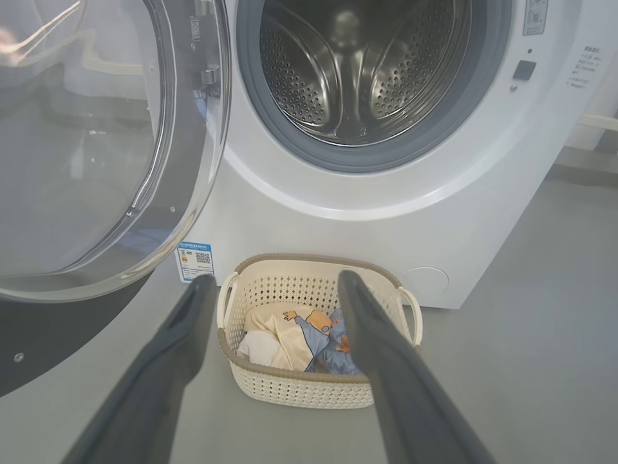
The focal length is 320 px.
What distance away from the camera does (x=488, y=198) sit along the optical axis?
503mm

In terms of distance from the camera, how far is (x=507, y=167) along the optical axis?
0.469 meters

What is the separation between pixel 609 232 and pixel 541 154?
30.87 inches

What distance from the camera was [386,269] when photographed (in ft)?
1.999

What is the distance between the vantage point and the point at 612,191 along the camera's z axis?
1200 millimetres

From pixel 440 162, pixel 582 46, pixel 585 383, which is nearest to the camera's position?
pixel 582 46

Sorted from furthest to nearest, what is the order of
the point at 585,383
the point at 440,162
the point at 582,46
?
the point at 585,383 > the point at 440,162 > the point at 582,46

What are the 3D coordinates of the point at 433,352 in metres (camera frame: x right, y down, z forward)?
(0.227, 0.220, 0.612)

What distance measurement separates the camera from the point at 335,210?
1.780 feet

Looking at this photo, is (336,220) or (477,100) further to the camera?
(336,220)

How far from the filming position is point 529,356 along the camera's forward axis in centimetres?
62.8

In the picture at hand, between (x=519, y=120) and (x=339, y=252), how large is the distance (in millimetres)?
328

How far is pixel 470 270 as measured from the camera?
23.72 inches

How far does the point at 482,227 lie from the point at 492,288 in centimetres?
29.0

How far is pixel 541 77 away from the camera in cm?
40.2

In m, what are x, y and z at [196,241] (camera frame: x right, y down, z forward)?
(-0.208, 0.017, 0.576)

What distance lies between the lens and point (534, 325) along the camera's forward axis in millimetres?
688

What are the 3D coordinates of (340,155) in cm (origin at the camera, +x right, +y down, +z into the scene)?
(4.6, -11.6, 48.6)

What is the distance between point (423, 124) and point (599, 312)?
638mm

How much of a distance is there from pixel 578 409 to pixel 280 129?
26.40 inches

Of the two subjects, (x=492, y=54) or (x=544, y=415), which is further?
(x=544, y=415)

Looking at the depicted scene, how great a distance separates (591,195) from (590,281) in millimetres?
520

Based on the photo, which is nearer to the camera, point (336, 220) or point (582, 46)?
point (582, 46)
